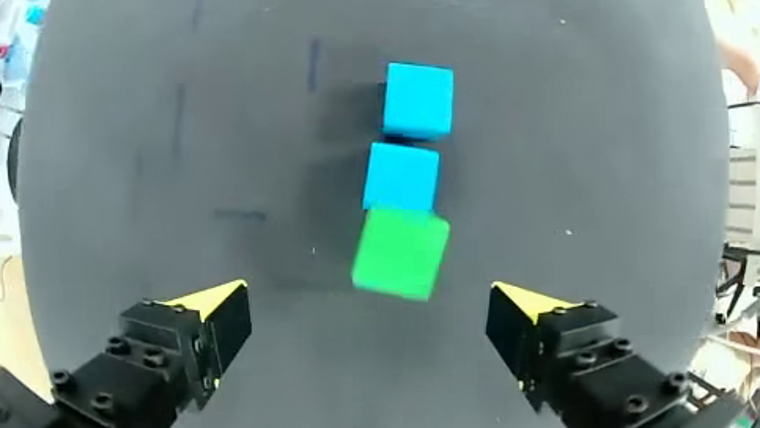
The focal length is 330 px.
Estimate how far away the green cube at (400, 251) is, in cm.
11.5
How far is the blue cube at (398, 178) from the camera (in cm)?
14.8
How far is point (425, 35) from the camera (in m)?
0.18
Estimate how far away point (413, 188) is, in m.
0.14
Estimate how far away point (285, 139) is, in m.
0.18
